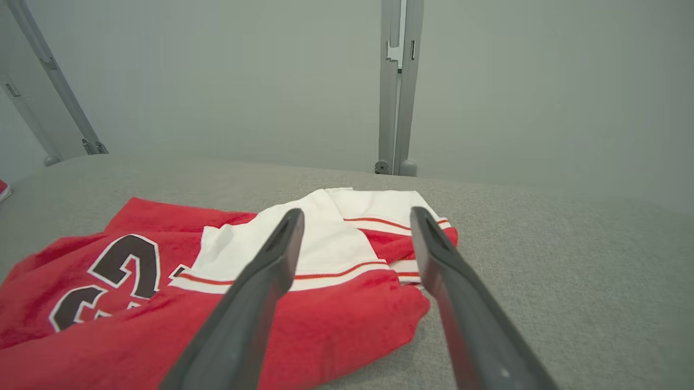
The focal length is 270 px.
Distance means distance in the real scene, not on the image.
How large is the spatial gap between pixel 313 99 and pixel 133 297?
53.7 centimetres

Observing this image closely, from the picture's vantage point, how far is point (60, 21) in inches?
26.04

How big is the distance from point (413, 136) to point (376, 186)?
0.325 meters

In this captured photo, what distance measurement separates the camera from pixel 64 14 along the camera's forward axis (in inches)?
25.57

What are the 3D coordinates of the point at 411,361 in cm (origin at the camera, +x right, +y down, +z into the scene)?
(4.3, 11.1, 17.4)

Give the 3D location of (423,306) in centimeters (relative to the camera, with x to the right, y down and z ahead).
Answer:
(5.0, 7.4, 17.3)

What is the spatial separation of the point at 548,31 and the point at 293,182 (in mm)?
517

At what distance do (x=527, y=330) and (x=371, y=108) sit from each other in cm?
52.5

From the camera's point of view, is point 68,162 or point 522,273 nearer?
point 522,273

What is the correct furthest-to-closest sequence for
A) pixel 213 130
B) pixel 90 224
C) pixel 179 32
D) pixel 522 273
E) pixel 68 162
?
pixel 213 130 → pixel 179 32 → pixel 68 162 → pixel 90 224 → pixel 522 273

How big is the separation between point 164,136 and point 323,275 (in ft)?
2.827

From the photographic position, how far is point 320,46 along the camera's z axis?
0.564 meters

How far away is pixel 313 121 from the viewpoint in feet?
2.186

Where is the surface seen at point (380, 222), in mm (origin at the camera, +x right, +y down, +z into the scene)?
(33, 28, 253)

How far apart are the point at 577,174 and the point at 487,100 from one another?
27.0cm

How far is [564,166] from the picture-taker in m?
0.577

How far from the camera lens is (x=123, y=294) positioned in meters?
0.203

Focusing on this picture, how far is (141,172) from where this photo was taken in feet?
1.345

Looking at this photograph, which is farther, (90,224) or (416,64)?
(416,64)

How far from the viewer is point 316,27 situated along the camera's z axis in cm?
54.5

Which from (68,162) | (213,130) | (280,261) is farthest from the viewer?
(213,130)

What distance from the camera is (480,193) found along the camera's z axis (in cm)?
34.2

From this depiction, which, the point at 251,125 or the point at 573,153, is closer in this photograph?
the point at 573,153
